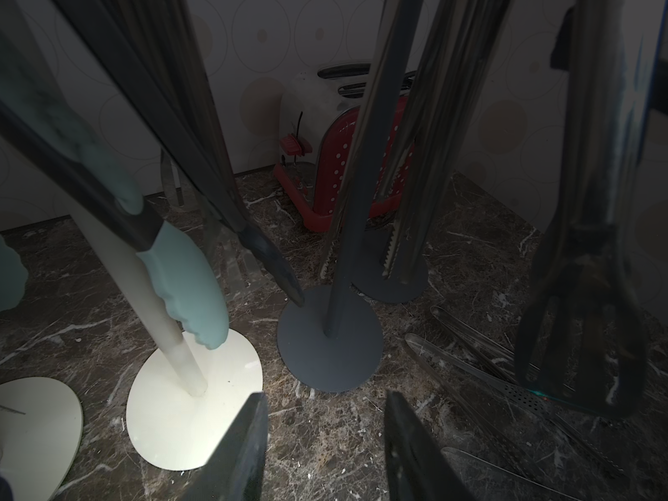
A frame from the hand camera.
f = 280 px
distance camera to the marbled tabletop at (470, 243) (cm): 51.8
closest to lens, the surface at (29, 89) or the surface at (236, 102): surface at (29, 89)
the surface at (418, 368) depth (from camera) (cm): 35.9
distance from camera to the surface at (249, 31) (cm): 45.2
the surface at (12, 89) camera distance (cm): 6.8
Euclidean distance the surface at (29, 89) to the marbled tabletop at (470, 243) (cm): 55.4
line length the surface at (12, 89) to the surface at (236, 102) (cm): 50.5
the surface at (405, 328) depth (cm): 39.0
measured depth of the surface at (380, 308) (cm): 40.5
